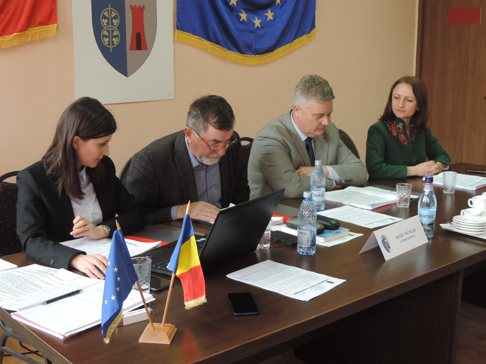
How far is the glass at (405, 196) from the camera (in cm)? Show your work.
Edge pixels: (404, 183), (404, 207)
Actual span across the view ≈ 10.8 cm
Span in the image = 207 − 183 = 24 px
Focal length ≈ 660 px
Depth = focal length × actual span ÷ span in the image = 660 × 10.8 ÷ 24 = 297.0 cm
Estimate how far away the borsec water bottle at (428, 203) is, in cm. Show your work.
Edge pixels: (427, 175), (427, 238)
Actual span across the view ≈ 23.2 cm
Span in the image = 238 − 175 = 63 px
Depth = focal length × actual span ÷ span in the image = 660 × 23.2 ÷ 63 = 243.0 cm
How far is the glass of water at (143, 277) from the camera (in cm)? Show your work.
Edge pixels: (145, 257), (143, 292)
Actual span across the view ≈ 10.3 cm
Span in the image = √((145 − 143)² + (292 − 257)²) = 35 px
Depth = focal length × actual span ÷ span in the image = 660 × 10.3 ÷ 35 = 194.2 cm
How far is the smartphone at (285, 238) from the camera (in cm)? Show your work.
Edge pixels: (270, 233), (297, 242)
Actual span across the view ≈ 10.3 cm
Span in the image = √((297 − 270)² + (242 − 233)²) = 28 px
Depth = focal length × actual span ÷ span in the image = 660 × 10.3 ÷ 28 = 242.8 cm
